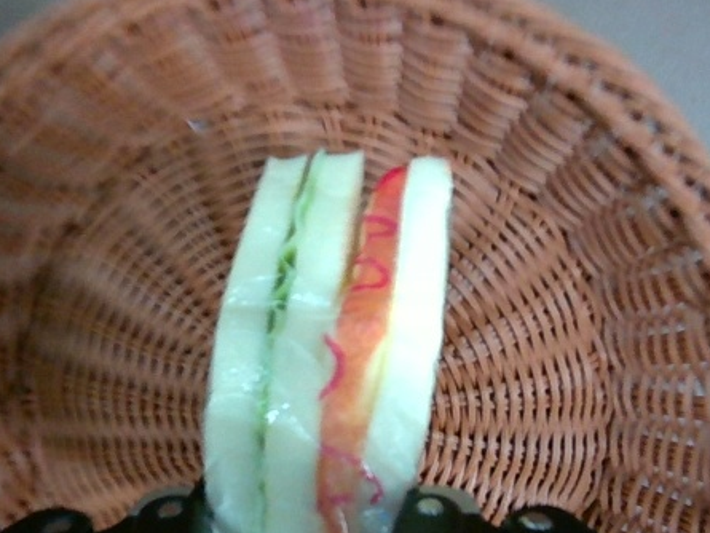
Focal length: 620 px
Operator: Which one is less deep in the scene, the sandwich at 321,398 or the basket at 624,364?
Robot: the sandwich
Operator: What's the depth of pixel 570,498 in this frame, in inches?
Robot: 8.9 inches
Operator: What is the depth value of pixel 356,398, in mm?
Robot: 125 millimeters
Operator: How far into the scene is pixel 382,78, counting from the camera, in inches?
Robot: 7.9 inches
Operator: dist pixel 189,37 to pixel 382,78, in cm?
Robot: 6.0 centimeters
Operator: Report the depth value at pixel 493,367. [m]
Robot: 0.221 meters
